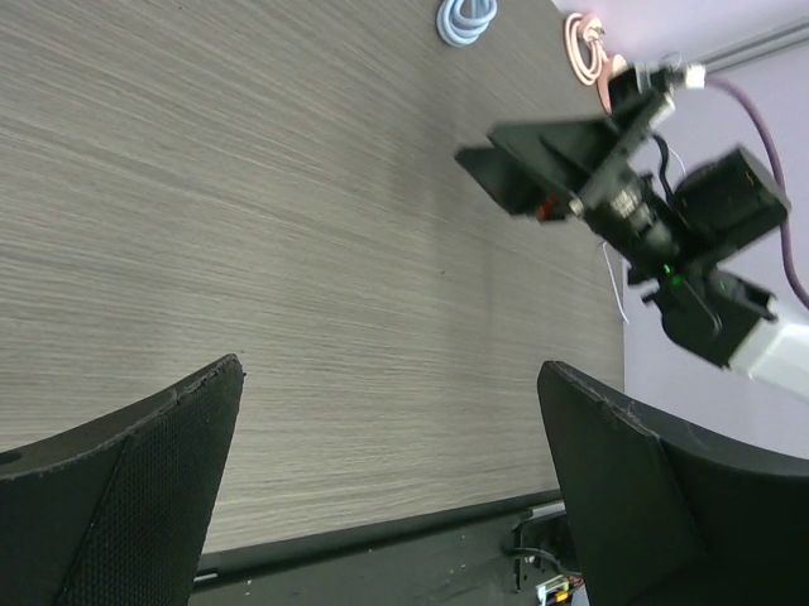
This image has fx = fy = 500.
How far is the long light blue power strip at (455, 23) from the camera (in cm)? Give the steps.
Real span ~ 5.6 cm
Endpoints: (436, 23), (489, 23)
Apparent span = 489 - 436 = 53 px
Distance = focal length * real span / apparent span = 500 * 5.6 / 53 = 52.8 cm
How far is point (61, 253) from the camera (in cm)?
26.2
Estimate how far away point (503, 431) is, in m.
0.548
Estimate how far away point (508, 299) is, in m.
0.576
